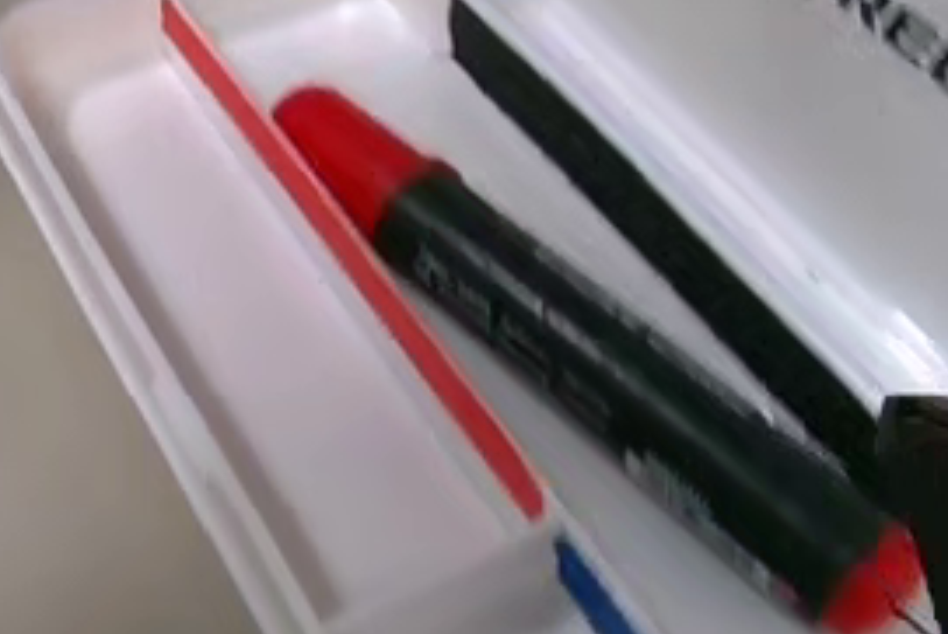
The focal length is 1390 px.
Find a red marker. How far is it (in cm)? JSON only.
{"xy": [725, 471], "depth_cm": 18.7}
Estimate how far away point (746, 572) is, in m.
0.188
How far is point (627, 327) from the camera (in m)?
0.202
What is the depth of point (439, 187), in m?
0.220
